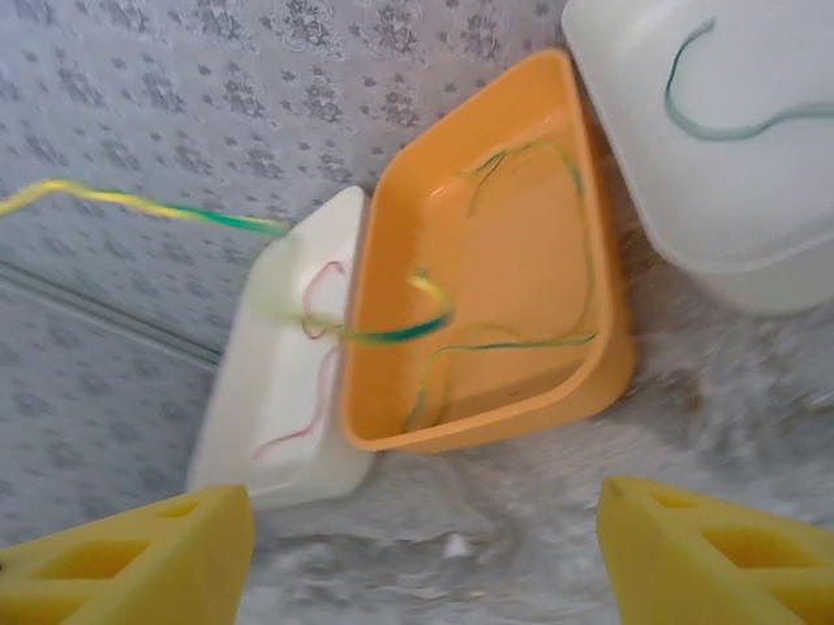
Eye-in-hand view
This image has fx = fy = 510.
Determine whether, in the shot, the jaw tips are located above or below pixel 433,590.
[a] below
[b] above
b
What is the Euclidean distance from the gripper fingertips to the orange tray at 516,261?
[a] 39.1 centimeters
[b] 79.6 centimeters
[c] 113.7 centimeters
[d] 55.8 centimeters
a
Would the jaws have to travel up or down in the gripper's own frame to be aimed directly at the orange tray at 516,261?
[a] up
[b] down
b
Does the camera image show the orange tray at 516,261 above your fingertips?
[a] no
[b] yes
b
